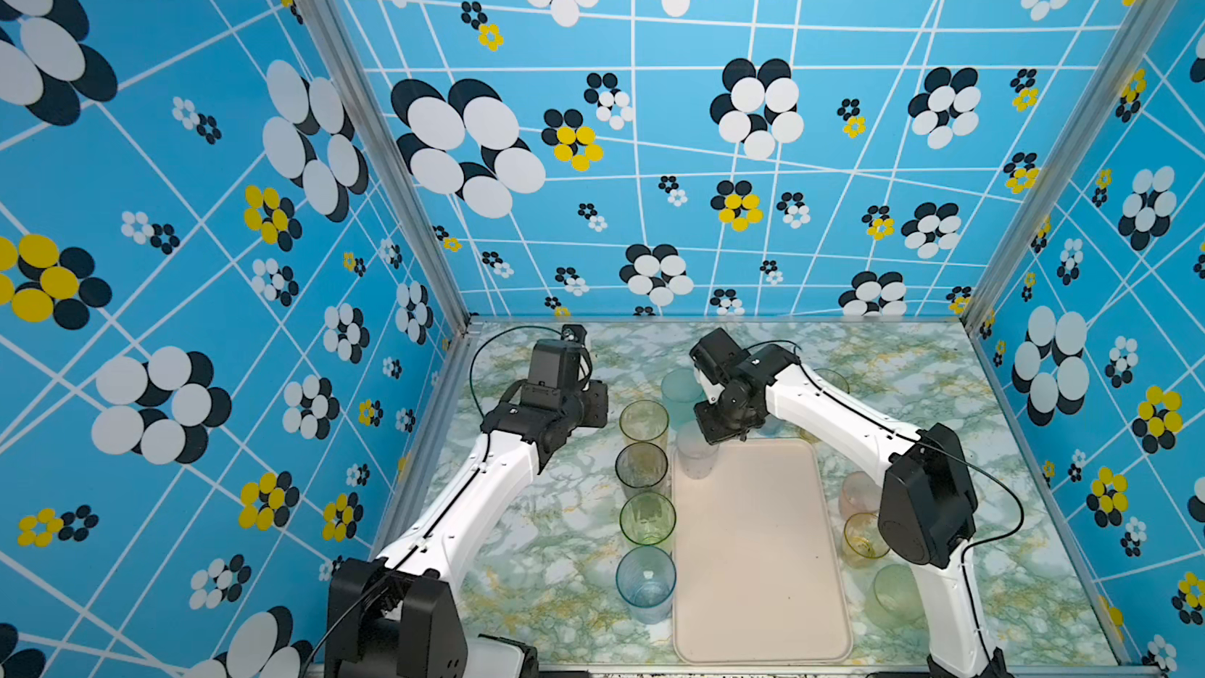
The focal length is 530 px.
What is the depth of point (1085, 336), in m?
0.919
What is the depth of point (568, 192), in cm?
102.7
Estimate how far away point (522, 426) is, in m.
0.587
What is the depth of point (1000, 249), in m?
1.107
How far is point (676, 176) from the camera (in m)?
1.010
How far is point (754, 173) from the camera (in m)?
0.997
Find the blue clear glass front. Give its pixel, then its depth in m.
(645, 583), 0.855 m
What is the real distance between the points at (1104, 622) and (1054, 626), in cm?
11.8
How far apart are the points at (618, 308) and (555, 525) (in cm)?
53.2
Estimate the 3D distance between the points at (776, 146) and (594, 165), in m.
0.335
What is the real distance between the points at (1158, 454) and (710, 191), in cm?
83.5
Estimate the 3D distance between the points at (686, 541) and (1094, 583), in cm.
68.8
